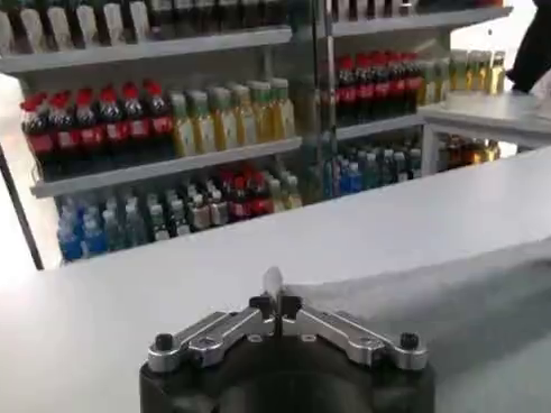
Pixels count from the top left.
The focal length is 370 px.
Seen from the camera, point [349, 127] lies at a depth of 1.37m.
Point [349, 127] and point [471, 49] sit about 0.97m from each other.
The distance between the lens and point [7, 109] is 1.35m.
